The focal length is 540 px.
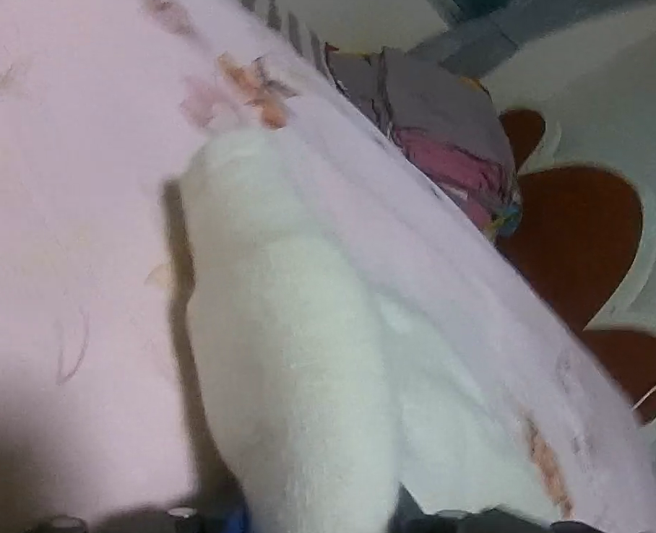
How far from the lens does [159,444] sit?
0.134 m

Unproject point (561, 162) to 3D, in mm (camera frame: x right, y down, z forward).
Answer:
(824, -398, 1765)

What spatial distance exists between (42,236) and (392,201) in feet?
1.003

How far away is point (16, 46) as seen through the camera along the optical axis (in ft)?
0.535

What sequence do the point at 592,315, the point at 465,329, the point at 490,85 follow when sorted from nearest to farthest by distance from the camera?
the point at 465,329, the point at 592,315, the point at 490,85

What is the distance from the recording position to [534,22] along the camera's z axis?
177.5 centimetres

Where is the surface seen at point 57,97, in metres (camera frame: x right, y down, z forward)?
(-0.095, -0.064, 0.169)

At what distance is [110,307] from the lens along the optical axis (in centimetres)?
14.6

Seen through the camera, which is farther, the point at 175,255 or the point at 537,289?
the point at 537,289

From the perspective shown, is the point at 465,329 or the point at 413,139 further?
the point at 413,139

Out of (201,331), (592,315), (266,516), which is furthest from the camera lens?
(592,315)

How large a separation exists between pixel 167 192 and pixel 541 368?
0.488 metres

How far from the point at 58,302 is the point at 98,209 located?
1.59 inches

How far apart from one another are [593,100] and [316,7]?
43.82 inches

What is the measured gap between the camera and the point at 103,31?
0.210 m

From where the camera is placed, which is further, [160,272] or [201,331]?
[160,272]

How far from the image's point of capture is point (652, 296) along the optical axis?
1391 mm

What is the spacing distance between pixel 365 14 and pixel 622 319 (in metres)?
1.321

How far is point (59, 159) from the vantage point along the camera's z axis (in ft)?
0.514

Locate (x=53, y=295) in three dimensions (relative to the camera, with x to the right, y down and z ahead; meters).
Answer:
(-0.074, 0.005, 0.131)

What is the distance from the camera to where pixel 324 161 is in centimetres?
33.2

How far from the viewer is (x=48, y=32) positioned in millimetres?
180

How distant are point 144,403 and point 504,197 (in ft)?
5.161
